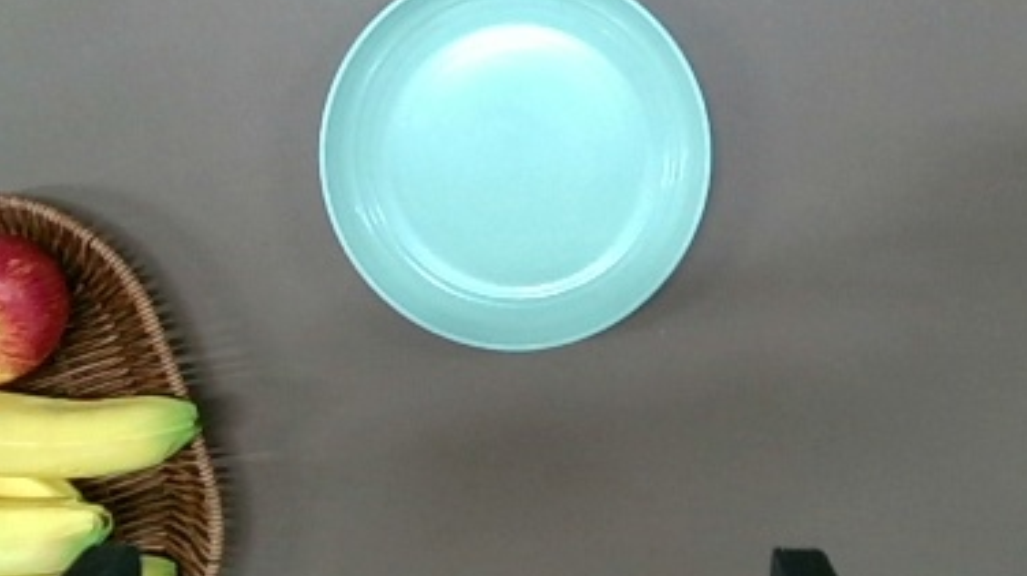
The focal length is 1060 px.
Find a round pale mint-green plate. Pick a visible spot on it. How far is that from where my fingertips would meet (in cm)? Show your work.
Where the fingertips would meet: at (461, 570), depth ≈ 16.4 cm
Round pale mint-green plate: at (514, 146), depth ≈ 54.7 cm
Ahead = object depth - fingertip depth = 54.7 - 16.4 = 38.3 cm
Right of the fingertips ≈ 0.4 cm
Down from the fingertips ≈ -7.5 cm
Distance = √(ahead² + right² + down²) = √(38.3² + 0.4² + (-7.5)²) = 39.0 cm
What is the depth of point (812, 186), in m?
0.55
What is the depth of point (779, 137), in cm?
55.0
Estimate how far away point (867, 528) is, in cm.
56.9
